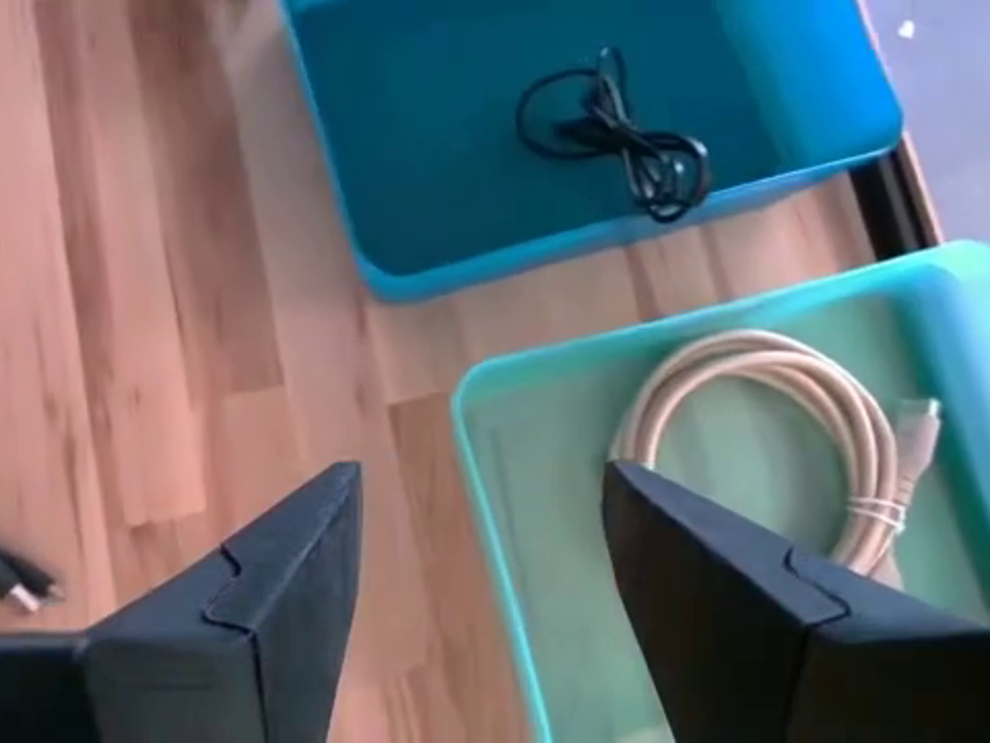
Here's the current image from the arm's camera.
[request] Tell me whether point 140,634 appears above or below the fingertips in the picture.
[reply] Below.
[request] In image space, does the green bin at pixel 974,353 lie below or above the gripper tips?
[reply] Above.
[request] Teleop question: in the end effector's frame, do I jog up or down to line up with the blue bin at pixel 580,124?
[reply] Up.
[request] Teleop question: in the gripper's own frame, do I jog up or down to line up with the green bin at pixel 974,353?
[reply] Down.
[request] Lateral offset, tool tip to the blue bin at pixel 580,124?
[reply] 6.4 cm right.
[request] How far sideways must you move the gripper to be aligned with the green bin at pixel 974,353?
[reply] 24.2 cm right.
